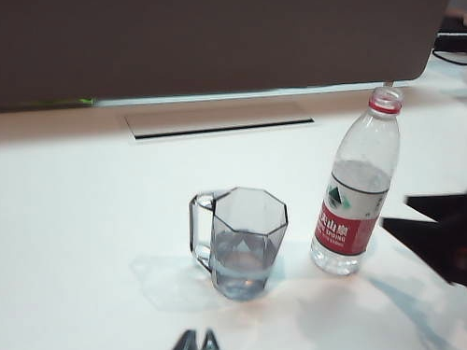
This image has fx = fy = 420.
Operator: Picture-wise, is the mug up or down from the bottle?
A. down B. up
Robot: A. down
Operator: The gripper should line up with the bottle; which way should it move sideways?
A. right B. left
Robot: A. right
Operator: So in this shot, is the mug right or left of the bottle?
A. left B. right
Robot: A. left
